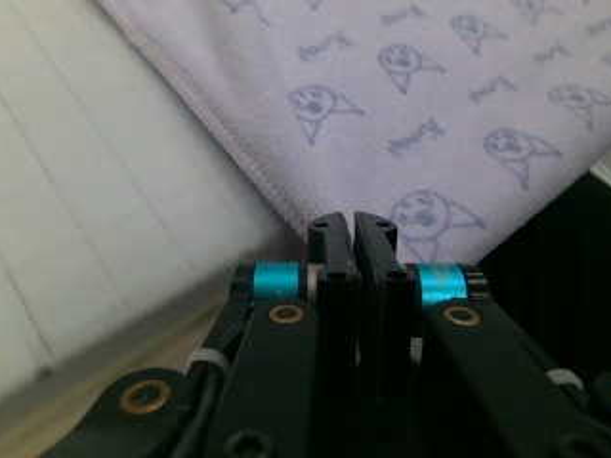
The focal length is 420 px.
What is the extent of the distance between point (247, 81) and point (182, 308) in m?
0.079

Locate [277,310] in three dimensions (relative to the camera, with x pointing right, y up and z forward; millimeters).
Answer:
(-5, -14, 71)

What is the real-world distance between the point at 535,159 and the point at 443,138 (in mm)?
38

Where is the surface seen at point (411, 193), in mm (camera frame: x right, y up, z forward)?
(35, 12, 136)

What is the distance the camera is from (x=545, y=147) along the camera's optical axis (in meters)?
0.166

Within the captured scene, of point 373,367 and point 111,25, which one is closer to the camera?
point 373,367

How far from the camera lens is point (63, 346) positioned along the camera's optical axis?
101 mm

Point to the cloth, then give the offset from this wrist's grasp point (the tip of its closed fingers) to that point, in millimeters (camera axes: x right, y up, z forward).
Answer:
(436, 105), offset (43, 57, 54)

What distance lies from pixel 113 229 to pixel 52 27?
94mm

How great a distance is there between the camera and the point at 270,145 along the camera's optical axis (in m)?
0.126

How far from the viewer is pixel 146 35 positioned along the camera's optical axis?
6.01 inches

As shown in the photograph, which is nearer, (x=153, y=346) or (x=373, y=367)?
(x=373, y=367)

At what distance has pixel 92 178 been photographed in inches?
4.96

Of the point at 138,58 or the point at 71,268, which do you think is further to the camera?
the point at 138,58

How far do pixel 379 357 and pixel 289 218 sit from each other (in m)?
0.047

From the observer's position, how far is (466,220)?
13.5 centimetres

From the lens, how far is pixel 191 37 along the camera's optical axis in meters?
0.151

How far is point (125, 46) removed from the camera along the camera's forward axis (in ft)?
0.515
